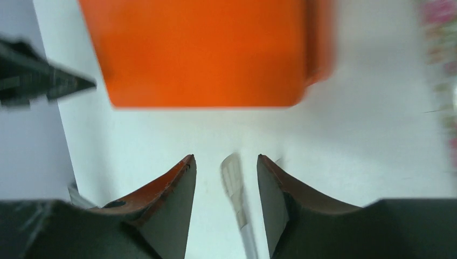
[request] For the longest reach from an image edge to the floral-patterned tray seen at (442, 40), should the arm enter from the right or left edge?
[A] left
[B] right
[reply] [A]
[request] Going by the picture, should the floral-patterned tray seen at (442, 40) be shifted right or left to make it more off-centre?
[A] left
[B] right
[reply] [B]
